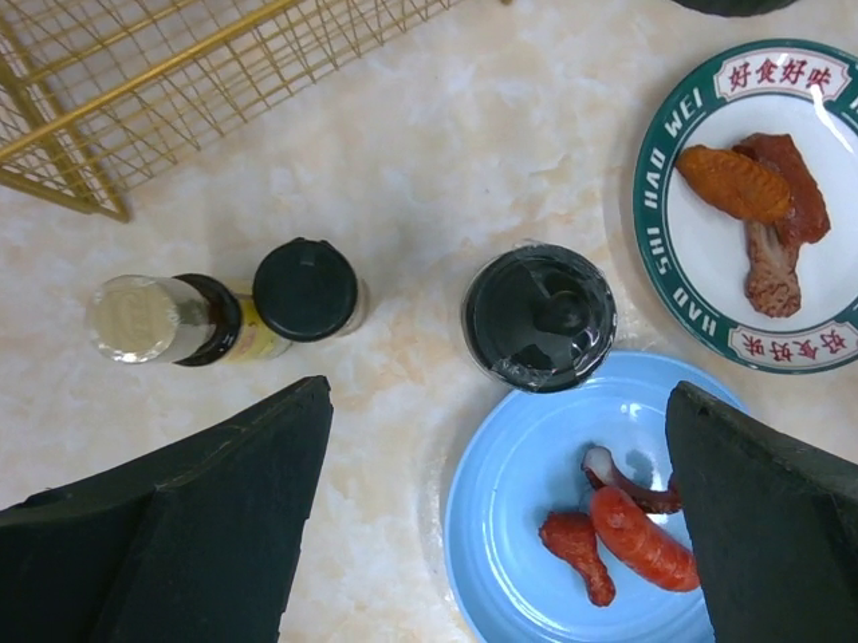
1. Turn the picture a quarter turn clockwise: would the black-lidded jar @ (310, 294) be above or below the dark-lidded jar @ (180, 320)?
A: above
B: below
B: below
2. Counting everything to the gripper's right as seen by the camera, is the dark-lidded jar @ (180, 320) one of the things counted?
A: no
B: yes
A: no
